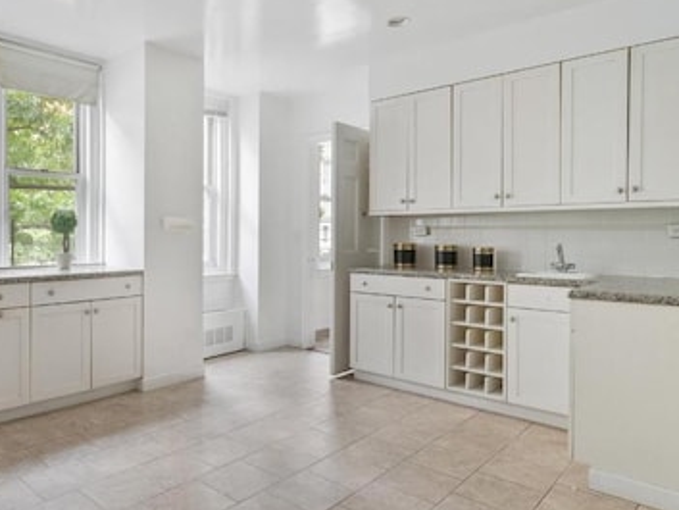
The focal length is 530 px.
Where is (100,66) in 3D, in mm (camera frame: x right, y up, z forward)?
(-1950, 1545, 4009)

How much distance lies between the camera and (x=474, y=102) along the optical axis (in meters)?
4.07

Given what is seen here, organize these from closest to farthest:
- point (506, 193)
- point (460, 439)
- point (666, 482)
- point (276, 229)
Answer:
1. point (666, 482)
2. point (460, 439)
3. point (506, 193)
4. point (276, 229)

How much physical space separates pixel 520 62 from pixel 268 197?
101 inches

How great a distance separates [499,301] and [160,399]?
2433 mm

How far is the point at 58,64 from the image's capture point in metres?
3.71

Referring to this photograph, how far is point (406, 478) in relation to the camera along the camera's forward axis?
2759 mm

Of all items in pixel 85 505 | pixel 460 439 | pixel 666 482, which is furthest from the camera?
pixel 460 439

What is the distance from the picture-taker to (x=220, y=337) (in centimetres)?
514

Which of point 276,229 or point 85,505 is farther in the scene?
point 276,229

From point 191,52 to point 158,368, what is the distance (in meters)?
2.51

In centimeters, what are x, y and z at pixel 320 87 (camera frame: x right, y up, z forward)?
(-22, 166, 527)

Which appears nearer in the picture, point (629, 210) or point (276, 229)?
point (629, 210)

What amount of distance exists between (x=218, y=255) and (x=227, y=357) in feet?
3.41

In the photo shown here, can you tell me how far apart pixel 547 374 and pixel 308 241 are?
8.57ft

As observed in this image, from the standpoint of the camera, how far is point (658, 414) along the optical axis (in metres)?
2.71

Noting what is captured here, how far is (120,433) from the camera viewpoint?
3.01 metres

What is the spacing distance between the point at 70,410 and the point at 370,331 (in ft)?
7.50

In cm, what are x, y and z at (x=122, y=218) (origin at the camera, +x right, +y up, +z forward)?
(-173, 29, 398)

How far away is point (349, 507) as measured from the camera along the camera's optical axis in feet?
7.96

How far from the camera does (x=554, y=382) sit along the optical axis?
3.62m

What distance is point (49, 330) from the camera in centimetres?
321
